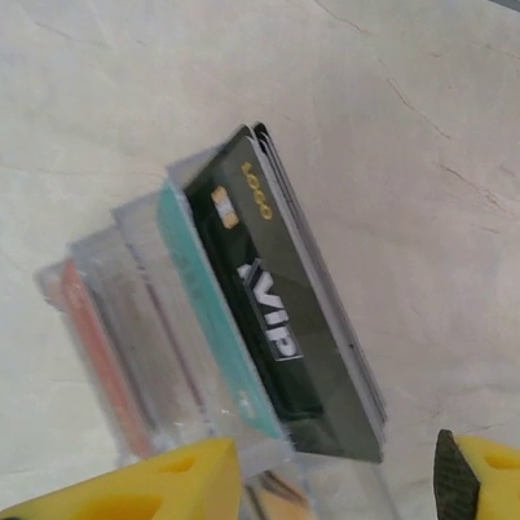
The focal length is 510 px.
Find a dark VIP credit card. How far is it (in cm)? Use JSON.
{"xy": [333, 418], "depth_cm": 13.6}
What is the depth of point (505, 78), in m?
0.262
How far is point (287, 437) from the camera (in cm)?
15.1
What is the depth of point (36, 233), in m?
0.237
